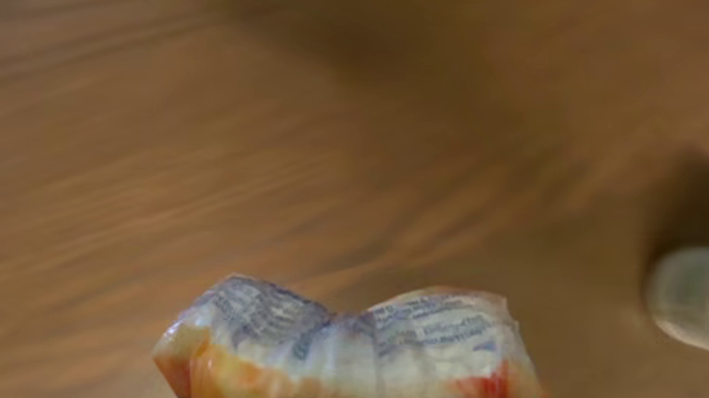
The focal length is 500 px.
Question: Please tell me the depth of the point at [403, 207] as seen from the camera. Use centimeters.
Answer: roughly 33.6 centimeters

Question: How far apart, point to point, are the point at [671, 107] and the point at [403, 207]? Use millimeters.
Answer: roughly 204 millimeters

